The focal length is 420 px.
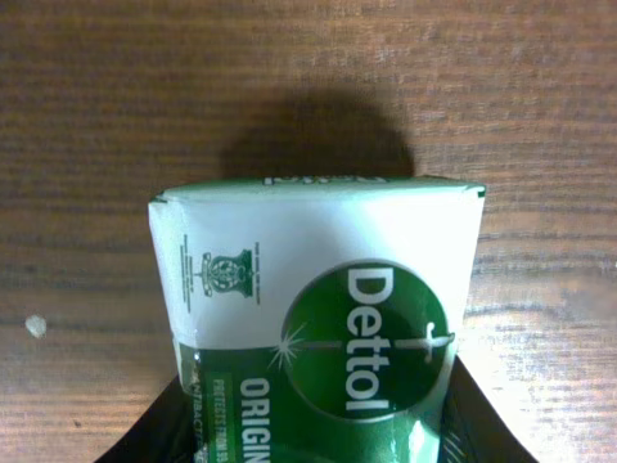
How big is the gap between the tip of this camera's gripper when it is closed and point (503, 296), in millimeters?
56

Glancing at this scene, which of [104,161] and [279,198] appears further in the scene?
[104,161]

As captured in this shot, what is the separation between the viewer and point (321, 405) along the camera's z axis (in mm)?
71

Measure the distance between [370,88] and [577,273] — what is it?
0.221 ft

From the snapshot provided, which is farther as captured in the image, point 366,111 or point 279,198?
point 366,111

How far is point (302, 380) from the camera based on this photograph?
0.070 m

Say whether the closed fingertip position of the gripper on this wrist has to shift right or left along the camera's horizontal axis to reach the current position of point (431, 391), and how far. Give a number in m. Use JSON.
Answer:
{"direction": "right", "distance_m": 0.026}

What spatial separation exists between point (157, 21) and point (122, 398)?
0.088m

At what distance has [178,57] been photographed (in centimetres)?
8.7

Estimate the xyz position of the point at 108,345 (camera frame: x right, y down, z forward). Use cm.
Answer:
(-4.8, 2.7, 9.8)

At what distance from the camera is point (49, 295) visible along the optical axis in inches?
3.73

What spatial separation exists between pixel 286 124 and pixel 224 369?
0.053 metres

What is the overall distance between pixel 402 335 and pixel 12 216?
0.088 metres

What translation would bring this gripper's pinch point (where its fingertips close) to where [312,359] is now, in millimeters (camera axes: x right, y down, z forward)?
(5, -13, -25)

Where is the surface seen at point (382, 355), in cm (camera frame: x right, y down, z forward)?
(1.2, 2.1, 7.1)

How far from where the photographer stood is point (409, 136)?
0.094 metres

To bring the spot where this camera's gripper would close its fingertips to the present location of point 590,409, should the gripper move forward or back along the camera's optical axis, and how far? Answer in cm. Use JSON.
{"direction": "forward", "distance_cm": 1.7}

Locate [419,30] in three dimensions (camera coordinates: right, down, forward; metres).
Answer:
(0.024, -0.043, 0.090)

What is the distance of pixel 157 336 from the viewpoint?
99 millimetres

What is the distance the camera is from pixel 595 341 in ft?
0.354

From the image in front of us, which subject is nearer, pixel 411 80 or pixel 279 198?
pixel 279 198

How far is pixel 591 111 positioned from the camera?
0.096 m

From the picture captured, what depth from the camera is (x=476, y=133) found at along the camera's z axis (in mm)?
95
